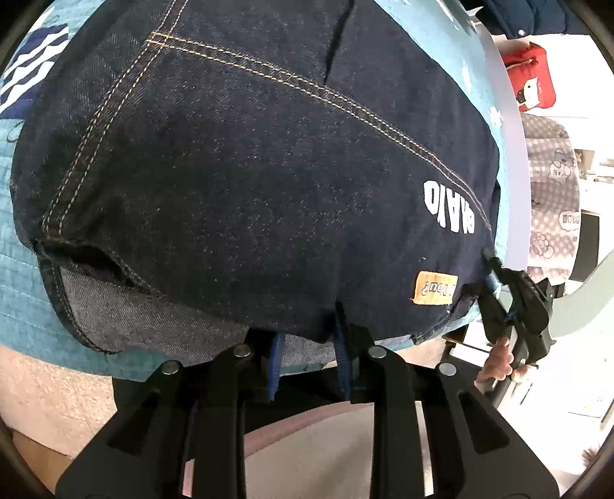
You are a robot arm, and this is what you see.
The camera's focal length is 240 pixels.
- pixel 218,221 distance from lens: 9.9cm.
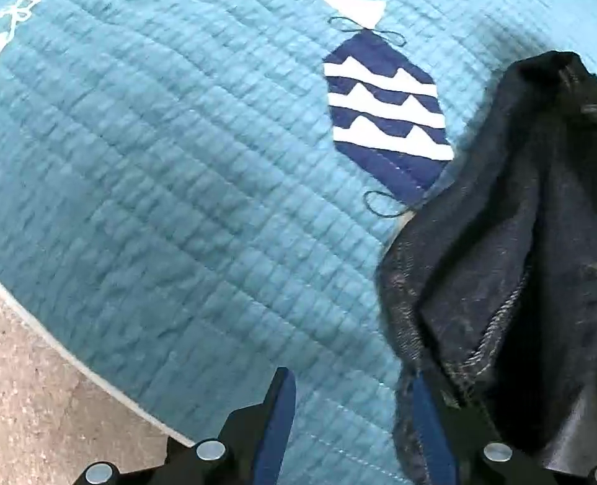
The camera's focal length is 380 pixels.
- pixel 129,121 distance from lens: 18.3cm.
